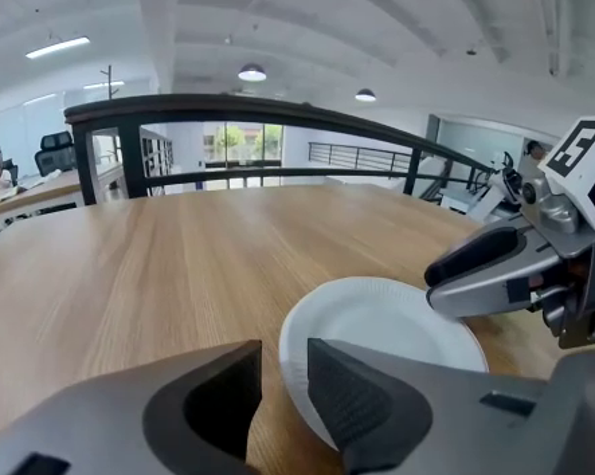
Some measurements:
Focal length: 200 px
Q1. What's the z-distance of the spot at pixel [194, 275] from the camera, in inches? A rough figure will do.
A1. 8 inches

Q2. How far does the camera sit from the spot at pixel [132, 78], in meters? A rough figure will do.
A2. 2.89 meters

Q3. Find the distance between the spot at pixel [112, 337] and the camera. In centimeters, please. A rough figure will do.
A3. 11 centimeters

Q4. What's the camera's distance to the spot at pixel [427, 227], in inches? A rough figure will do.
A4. 16 inches

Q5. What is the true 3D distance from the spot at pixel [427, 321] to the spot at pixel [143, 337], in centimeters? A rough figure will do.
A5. 22 centimeters

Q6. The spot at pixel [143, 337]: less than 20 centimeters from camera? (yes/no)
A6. Yes

